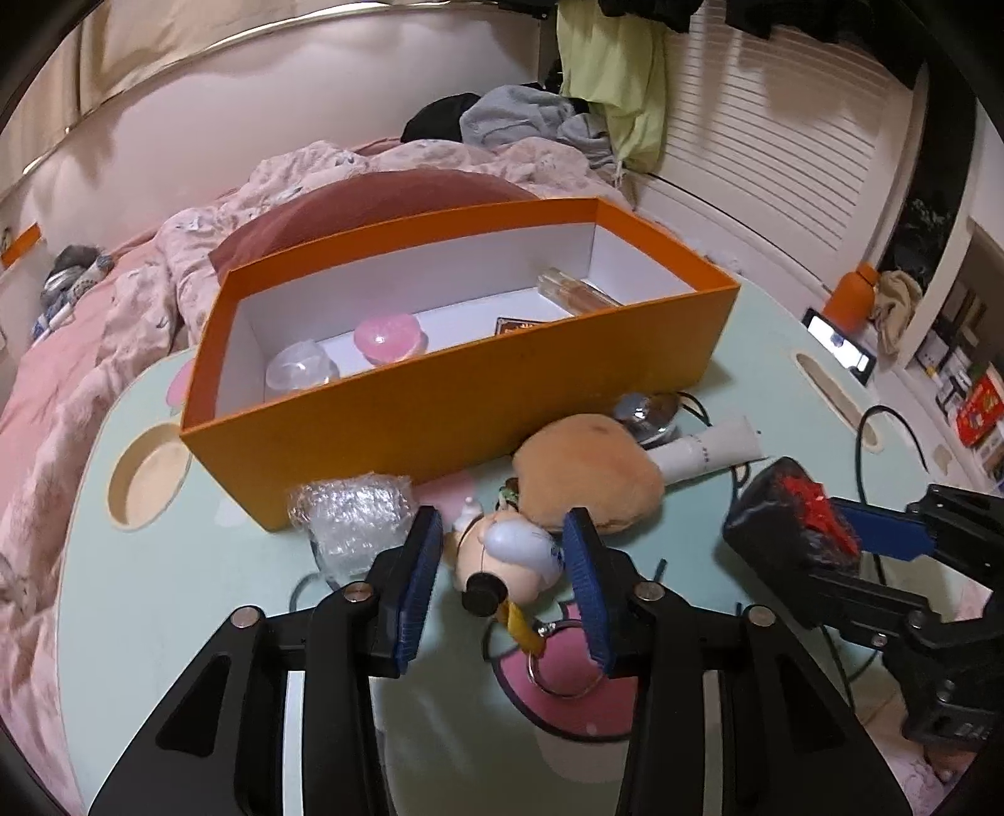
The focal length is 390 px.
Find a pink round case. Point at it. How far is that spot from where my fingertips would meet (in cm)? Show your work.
Where the fingertips would meet: pixel (498, 521), depth ≈ 13.1 cm
Pink round case: pixel (386, 336), depth ≈ 21.1 cm
Forward = object depth - fingertip depth = 21.1 - 13.1 = 8.0 cm
Right of the fingertips ≈ -6.4 cm
Down from the fingertips ≈ -8.3 cm
Distance = √(forward² + right² + down²) = √(8.0² + (-6.4)² + (-8.3)²) = 13.2 cm
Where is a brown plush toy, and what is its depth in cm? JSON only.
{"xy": [590, 471], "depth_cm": 12.8}
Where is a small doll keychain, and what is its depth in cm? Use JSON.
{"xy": [509, 556], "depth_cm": 11.1}
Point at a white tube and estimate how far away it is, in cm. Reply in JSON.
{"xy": [703, 449], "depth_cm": 15.3}
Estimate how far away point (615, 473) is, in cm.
12.7
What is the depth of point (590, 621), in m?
0.079
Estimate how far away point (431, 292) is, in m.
0.231
